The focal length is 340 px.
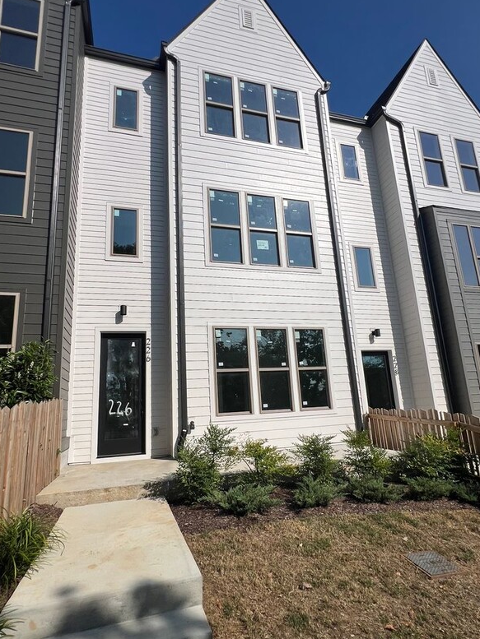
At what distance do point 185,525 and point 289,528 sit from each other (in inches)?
49.2

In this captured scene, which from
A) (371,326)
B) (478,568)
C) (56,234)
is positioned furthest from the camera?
(371,326)

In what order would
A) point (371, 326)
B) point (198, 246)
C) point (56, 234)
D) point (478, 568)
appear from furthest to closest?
point (371, 326) > point (198, 246) > point (56, 234) > point (478, 568)

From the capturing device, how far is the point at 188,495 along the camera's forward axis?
4659mm

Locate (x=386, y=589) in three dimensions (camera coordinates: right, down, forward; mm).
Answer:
(1289, 2381, 2931)

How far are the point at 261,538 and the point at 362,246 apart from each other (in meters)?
8.13

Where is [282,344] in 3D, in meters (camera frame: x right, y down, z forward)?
(0.95, 0.56, 7.60)

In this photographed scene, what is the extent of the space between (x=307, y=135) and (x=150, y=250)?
529 centimetres

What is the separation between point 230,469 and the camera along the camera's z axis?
5434 mm

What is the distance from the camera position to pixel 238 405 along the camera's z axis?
6926mm

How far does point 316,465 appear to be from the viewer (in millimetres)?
5361

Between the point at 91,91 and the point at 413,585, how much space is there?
10.7m

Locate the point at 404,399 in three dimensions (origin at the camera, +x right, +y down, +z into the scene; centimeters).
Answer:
(415, 203, 862)

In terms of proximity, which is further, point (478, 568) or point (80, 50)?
point (80, 50)

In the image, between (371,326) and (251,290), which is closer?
(251,290)

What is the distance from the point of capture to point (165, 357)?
7235mm

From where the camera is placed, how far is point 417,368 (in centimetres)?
866

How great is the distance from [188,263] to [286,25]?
26.1ft

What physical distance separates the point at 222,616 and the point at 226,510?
6.12 feet

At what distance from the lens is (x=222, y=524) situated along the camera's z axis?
4097 mm

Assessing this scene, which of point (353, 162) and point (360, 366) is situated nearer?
point (360, 366)

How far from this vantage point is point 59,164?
6.67m

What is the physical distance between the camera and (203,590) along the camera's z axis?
9.45 ft
